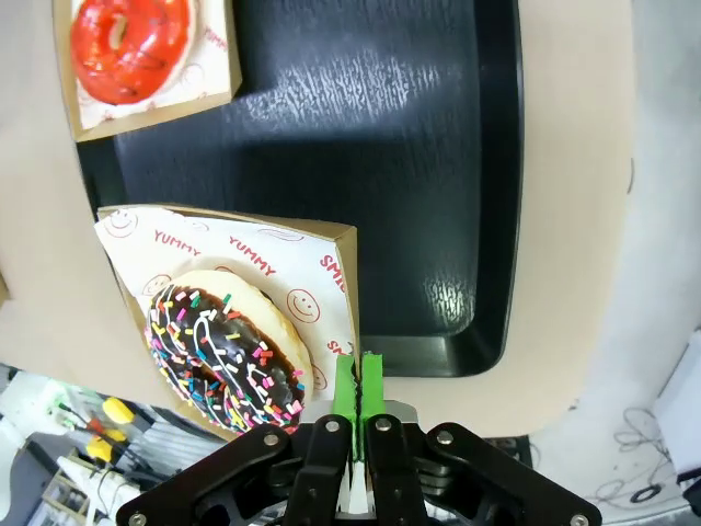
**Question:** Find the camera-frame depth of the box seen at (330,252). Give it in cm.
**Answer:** 13.9cm from the camera.

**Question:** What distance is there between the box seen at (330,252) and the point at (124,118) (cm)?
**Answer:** Around 18.0cm, point to point.

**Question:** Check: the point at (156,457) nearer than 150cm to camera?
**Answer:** yes

